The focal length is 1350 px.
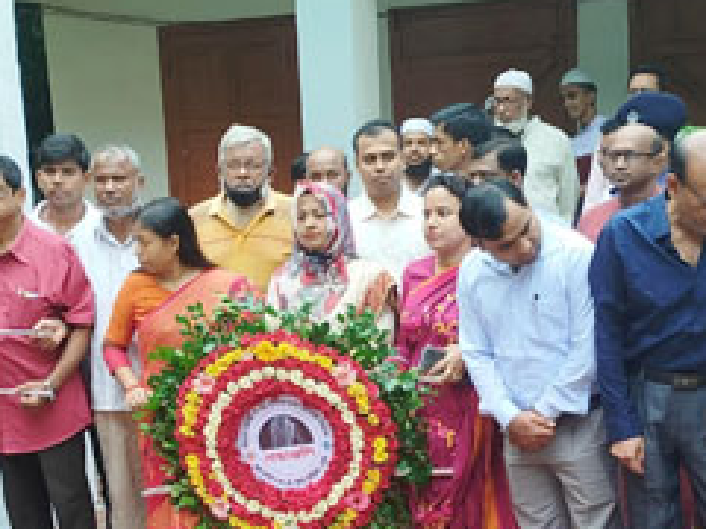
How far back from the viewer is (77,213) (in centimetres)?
621

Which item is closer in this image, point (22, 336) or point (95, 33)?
point (22, 336)

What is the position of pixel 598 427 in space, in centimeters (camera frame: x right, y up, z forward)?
(84, -56, 461)

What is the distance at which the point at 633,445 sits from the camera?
438cm

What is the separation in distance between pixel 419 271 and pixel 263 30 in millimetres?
8068

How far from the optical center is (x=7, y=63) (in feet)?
22.5

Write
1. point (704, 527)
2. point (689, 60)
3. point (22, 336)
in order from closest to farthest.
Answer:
1. point (704, 527)
2. point (22, 336)
3. point (689, 60)

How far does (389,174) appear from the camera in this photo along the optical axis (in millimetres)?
6072

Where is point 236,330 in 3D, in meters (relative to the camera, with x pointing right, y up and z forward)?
(-0.44, -0.25, 5.11)

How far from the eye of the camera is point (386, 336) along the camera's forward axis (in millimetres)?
5075

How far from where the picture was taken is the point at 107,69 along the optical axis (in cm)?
1288

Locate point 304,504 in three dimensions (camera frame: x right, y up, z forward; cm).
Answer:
(-18, -89, 495)

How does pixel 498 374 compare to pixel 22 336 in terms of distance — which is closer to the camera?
pixel 498 374

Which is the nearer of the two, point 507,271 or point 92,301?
point 507,271

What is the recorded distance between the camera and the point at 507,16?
1173 cm

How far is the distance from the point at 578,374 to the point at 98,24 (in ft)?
29.9

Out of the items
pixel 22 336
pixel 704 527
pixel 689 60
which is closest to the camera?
pixel 704 527

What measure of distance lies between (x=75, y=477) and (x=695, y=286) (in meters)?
2.78

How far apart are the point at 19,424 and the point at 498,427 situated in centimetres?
203

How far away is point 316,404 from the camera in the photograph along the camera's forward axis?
4912 mm

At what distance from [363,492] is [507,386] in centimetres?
67

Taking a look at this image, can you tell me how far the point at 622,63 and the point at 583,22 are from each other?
1.54 ft

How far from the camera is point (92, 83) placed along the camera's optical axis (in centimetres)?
1273
